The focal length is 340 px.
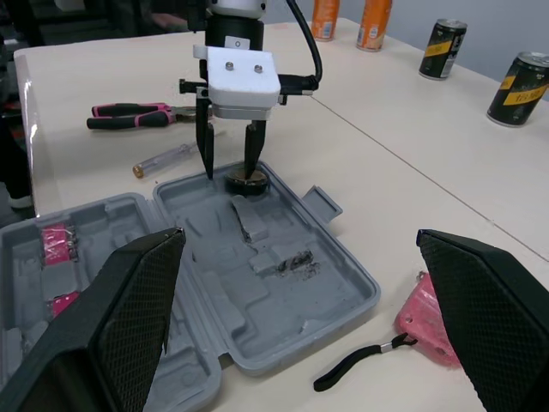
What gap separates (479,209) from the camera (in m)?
0.35

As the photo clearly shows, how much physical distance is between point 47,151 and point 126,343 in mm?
407

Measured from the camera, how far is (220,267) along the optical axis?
268 mm

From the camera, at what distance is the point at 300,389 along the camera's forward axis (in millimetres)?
210

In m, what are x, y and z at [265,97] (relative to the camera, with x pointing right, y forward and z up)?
(-0.006, 0.215, 0.069)

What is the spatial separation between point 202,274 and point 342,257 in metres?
0.11

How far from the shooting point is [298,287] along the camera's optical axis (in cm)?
25.9

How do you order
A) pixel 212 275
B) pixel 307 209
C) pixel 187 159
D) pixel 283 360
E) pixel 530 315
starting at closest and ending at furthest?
pixel 530 315, pixel 283 360, pixel 212 275, pixel 307 209, pixel 187 159

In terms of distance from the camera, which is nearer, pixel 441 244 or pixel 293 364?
pixel 441 244

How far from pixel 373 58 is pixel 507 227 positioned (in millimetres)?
479

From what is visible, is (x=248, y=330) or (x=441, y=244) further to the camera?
(x=248, y=330)

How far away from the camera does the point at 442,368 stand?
0.22 meters

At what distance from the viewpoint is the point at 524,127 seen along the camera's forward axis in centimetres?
49.7

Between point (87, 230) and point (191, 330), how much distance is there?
14.3 cm

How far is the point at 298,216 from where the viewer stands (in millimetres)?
309

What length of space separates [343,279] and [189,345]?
12.4cm

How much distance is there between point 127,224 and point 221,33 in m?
0.18

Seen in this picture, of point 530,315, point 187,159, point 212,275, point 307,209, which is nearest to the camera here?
point 530,315

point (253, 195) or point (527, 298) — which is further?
point (253, 195)

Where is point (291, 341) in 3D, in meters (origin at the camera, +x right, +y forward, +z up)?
(0.011, 0.218, -0.088)

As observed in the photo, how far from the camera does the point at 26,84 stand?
50.3cm

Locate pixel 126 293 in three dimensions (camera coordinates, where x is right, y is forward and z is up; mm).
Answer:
(-29, 65, -17)

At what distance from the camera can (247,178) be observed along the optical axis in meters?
0.33
